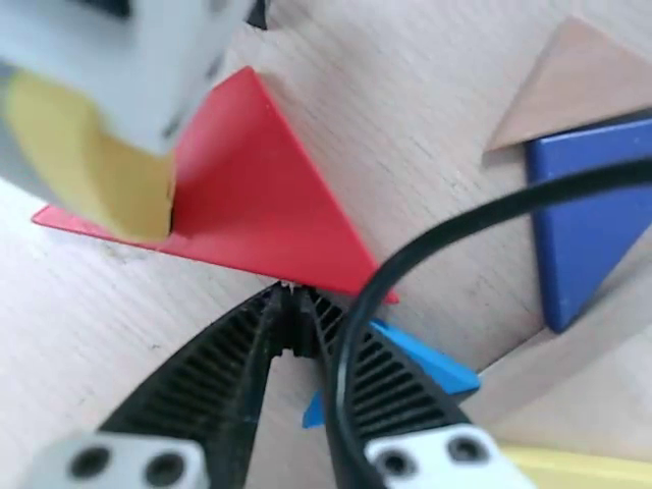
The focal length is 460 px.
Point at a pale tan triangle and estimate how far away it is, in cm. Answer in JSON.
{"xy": [569, 86], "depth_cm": 11.2}
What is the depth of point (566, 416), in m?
0.126
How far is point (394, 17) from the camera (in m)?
0.116
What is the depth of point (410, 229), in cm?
12.3
